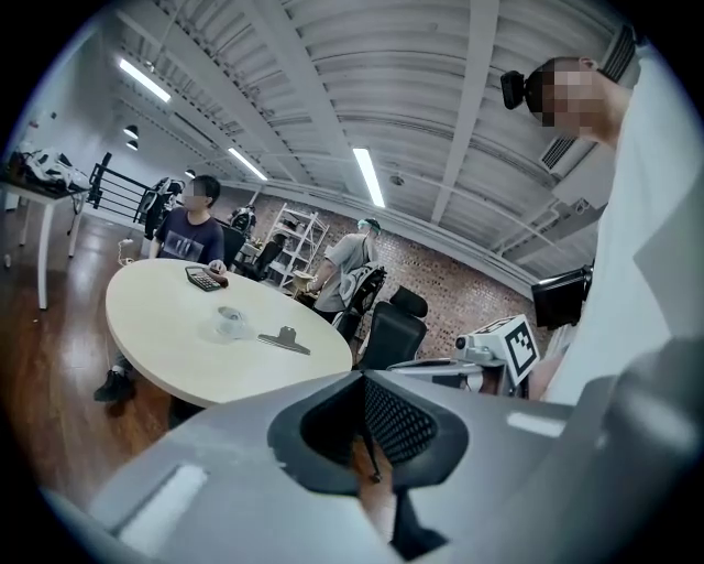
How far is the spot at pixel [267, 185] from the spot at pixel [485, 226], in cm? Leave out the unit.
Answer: 529
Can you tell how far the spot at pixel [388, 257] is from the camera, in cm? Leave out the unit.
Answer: 322
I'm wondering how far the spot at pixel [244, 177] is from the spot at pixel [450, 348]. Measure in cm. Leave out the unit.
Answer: 706
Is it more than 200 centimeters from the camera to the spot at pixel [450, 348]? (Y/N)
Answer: Y.
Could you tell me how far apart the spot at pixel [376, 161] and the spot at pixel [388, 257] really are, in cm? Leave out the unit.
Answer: 173
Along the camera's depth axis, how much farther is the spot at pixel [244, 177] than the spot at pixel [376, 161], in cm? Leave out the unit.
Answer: 185
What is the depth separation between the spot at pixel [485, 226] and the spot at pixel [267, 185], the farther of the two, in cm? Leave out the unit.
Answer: 177
